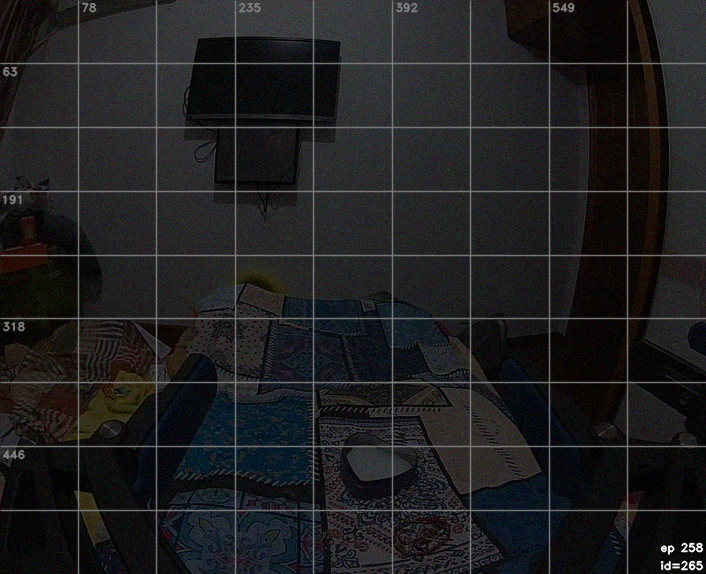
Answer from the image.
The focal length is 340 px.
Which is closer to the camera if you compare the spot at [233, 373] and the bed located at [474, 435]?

the bed located at [474, 435]

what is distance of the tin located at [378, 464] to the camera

~16.0 inches

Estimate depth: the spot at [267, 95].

~54.1 inches

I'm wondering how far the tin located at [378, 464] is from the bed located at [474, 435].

~7.5 inches

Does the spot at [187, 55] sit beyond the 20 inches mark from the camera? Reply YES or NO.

YES

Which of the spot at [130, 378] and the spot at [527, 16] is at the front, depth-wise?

the spot at [130, 378]

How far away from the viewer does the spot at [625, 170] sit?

~57.7 inches

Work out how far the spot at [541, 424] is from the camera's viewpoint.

~3.2 inches

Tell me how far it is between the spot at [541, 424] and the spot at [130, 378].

~33.4 inches

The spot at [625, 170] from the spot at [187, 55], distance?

~100.5 inches

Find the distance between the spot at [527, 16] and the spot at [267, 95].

~61.7 inches

